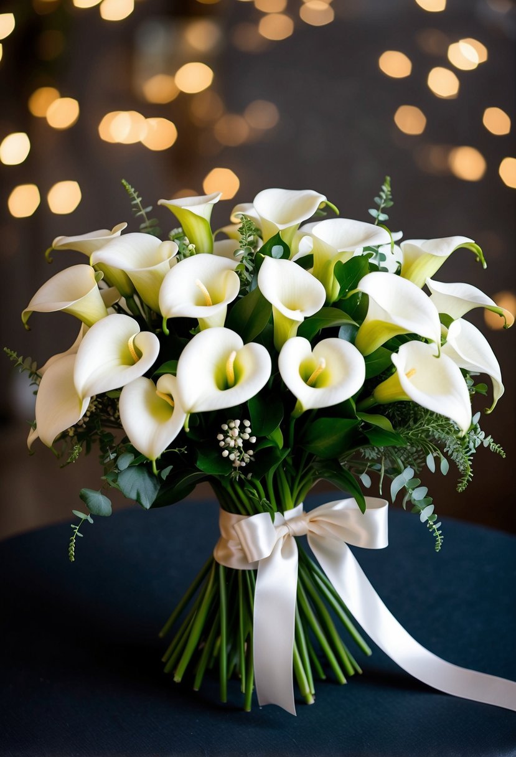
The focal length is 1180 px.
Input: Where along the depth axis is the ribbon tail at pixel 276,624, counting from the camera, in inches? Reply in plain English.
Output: I'd estimate 39.0 in.
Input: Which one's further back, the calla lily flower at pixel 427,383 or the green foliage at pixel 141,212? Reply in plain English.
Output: The green foliage is the farther one.
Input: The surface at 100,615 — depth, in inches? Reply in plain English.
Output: Its depth is about 45.7 in.
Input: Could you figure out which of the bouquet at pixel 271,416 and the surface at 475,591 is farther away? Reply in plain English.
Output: The farther one is the surface at 475,591.
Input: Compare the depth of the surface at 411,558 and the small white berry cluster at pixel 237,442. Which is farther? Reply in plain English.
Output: My answer is the surface at 411,558.
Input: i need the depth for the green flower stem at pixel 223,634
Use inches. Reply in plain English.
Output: 40.4 in or so.
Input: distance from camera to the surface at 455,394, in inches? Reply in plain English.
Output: About 35.4 in from the camera.
